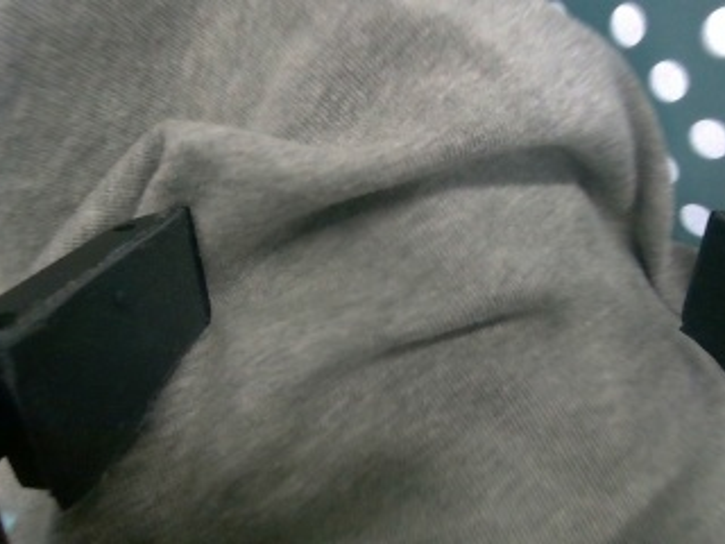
Answer this for the image: the spot at pixel (64, 37) closer to the camera than the spot at pixel (606, 245)?
A. No B. Yes
B.
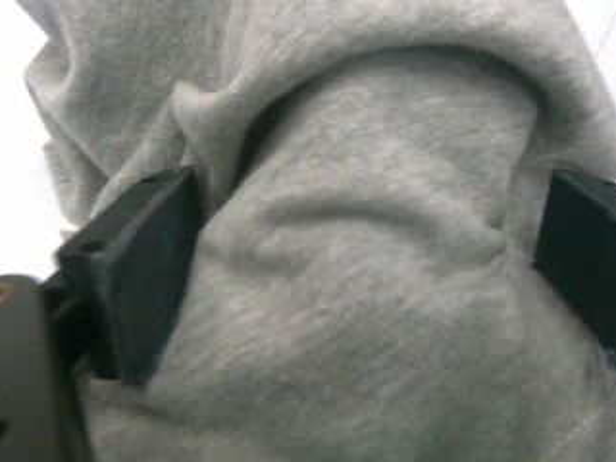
Answer this for the image: the spot at pixel (509, 89) closer to the camera than the spot at pixel (45, 199)?
A. No B. Yes
B.
